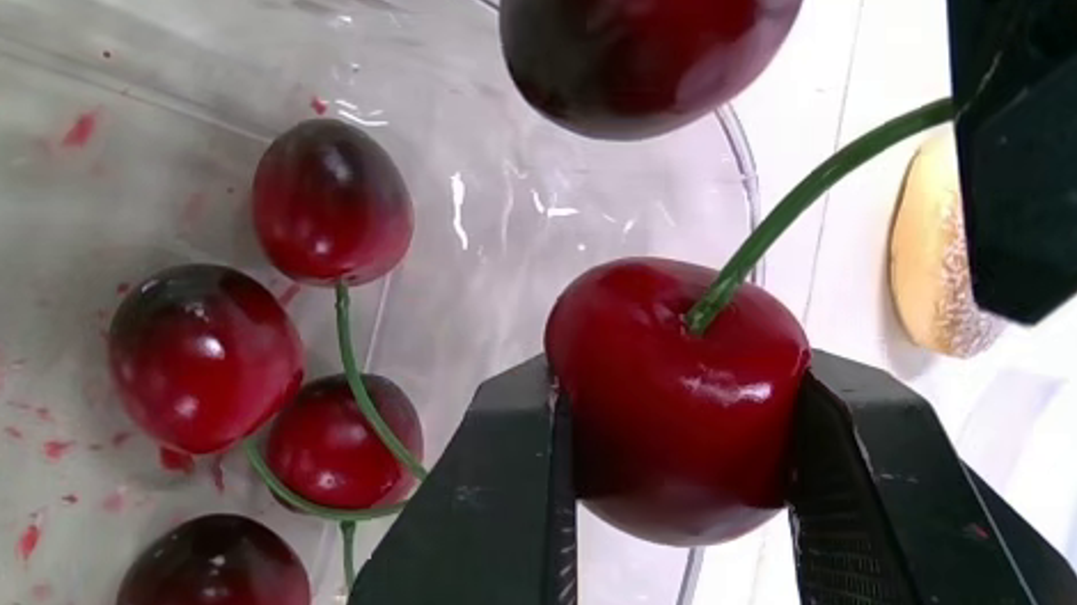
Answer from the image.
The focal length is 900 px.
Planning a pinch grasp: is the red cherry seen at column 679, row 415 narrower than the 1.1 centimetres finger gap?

no

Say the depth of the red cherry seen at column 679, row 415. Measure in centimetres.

8.5 centimetres, roughly.

